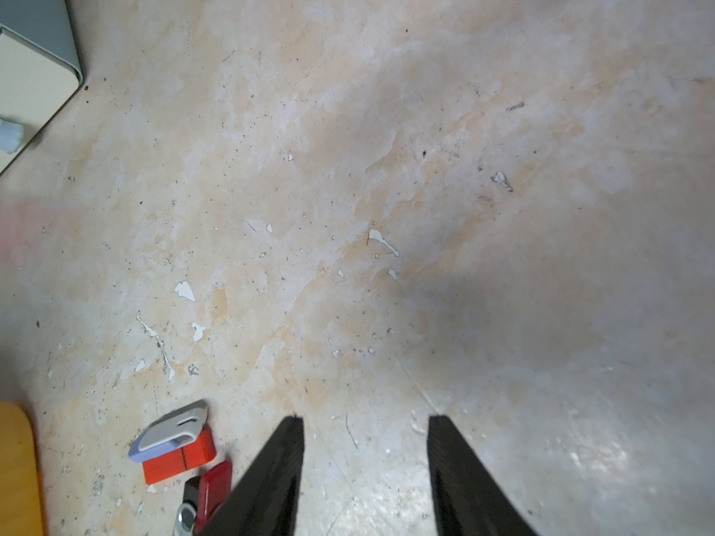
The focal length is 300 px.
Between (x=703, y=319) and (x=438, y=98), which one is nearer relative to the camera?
(x=703, y=319)

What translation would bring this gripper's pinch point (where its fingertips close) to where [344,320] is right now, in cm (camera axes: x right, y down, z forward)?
(-0.5, -2.3, 6.7)

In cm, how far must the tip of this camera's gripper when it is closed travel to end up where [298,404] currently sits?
8.1

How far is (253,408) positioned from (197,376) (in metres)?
0.047

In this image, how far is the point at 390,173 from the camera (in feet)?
0.530

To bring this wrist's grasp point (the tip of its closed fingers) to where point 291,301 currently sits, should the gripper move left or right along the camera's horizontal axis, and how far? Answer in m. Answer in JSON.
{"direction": "left", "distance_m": 0.037}

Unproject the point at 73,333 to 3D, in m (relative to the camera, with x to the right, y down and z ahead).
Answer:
(-0.236, 0.051, 0.243)

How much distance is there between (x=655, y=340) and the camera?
0.119 m

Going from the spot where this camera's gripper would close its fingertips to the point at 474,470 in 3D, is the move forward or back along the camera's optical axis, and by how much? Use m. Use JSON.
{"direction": "back", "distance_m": 0.024}

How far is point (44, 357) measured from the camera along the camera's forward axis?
0.254 meters

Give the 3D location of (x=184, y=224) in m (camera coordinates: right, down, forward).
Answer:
(-0.123, -0.029, 0.211)

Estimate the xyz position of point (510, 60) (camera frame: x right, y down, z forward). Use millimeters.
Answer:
(74, -94, 147)

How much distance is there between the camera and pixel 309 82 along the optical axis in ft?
0.608

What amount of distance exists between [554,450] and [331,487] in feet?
0.346

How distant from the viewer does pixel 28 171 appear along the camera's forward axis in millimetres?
291

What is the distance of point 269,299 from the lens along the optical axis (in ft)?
0.592

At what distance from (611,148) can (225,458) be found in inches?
9.78

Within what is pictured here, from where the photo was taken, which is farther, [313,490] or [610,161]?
[313,490]

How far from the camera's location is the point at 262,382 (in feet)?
0.580

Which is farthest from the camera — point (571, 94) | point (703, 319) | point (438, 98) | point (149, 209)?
point (149, 209)

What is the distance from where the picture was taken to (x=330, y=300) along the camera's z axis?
0.547 ft

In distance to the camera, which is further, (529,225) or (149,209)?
(149,209)

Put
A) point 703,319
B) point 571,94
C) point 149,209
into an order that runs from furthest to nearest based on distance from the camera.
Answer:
point 149,209, point 571,94, point 703,319

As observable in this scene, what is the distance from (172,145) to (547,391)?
0.275 m

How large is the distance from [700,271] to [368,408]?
5.69 inches

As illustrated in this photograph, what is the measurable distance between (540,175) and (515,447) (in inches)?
4.40

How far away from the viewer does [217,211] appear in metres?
0.201
